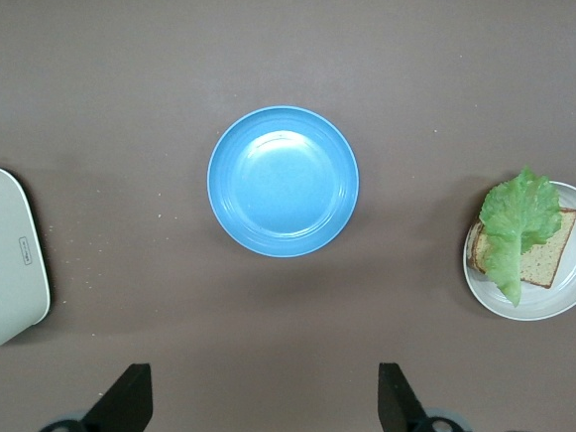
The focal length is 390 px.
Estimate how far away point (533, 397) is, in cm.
58.7
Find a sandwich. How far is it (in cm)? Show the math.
Location: (519, 233)
Edges: (497, 285), (549, 178)
Apparent size = √((549 − 497)² + (285 − 178)²) = 119 px
Real size ≈ 15.3 cm
Distance = focal length × real size / apparent size = 390 × 15.3 / 119 = 50.1 cm
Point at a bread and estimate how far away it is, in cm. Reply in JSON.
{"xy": [539, 263], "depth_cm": 52.4}
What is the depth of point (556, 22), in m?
0.48
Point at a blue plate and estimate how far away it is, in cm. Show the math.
Location: (282, 167)
Edges: (229, 128), (336, 235)
Apparent size = √((336 − 229)² + (235 − 128)²) = 151 px
Real size ≈ 19.7 cm
Distance = focal length × real size / apparent size = 390 × 19.7 / 151 = 50.9 cm
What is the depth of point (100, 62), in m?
0.50
